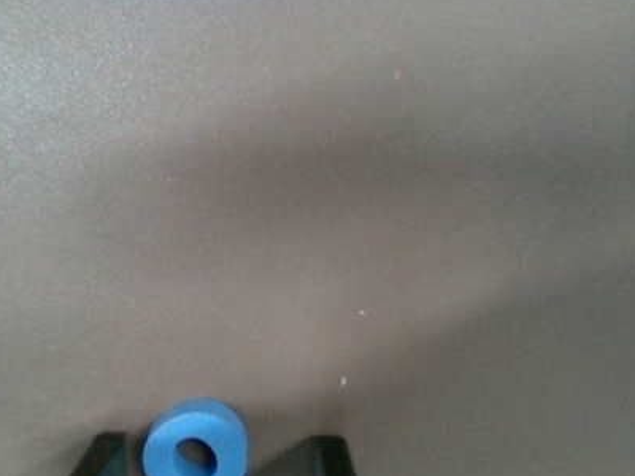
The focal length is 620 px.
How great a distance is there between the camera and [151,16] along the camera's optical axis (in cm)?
13.2

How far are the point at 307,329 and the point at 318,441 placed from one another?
2.9 centimetres

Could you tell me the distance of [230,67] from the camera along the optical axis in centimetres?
13.6

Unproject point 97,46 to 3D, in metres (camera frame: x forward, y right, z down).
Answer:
(0.132, -0.049, -0.042)

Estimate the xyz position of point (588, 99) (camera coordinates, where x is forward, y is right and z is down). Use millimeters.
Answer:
(145, 61, -32)

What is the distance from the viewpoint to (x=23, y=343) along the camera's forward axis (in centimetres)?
14.2

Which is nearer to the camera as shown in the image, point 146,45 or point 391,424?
point 146,45

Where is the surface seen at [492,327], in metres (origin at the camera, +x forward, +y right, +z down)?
(0.153, 0.042, 0.022)

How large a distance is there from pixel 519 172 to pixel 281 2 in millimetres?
67

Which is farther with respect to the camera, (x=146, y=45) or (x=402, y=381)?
(x=402, y=381)

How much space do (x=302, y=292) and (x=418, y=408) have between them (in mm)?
42

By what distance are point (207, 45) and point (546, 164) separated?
8.2 cm

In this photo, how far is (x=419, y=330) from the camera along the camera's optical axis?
15.1 cm

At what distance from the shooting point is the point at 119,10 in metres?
0.131

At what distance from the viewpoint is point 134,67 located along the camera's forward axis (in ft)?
0.439

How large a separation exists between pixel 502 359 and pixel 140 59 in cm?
11.1

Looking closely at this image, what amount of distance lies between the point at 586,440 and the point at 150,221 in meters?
0.122

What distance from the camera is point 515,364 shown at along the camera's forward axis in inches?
6.11

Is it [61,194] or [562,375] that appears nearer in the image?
[61,194]

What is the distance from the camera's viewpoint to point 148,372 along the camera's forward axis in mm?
146

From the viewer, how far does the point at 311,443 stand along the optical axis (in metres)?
0.154
